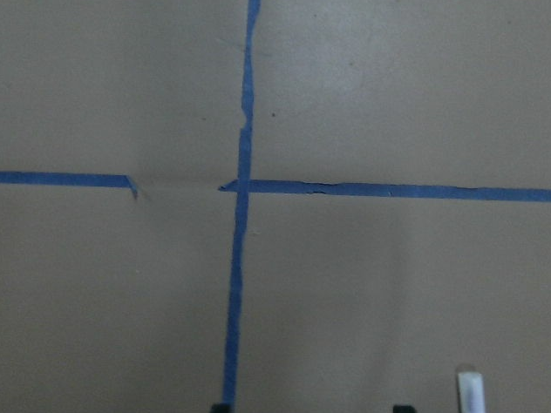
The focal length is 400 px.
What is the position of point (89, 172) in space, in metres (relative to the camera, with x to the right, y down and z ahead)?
(-0.145, -0.026, 0.314)

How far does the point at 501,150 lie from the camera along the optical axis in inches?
12.24

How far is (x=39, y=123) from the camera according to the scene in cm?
31.8

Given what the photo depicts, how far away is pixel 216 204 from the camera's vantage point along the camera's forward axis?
310 mm

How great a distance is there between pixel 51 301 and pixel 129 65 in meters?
0.192

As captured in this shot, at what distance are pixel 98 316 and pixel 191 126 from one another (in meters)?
0.161

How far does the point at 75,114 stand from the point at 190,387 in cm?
22.8

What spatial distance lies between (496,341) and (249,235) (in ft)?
0.655

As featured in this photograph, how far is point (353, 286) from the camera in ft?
0.996

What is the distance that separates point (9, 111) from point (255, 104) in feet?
0.641

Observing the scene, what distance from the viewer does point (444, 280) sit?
30.3cm

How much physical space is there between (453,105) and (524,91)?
57 mm

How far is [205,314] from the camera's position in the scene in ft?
0.995

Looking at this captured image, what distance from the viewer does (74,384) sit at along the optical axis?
0.301 m

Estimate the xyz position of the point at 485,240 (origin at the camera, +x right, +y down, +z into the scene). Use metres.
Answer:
(0.159, 0.025, 0.305)

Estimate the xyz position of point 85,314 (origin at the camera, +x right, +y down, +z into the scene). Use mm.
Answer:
(-143, 81, 305)

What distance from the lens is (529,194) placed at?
1.009 feet

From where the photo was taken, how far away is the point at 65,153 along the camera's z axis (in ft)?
1.035
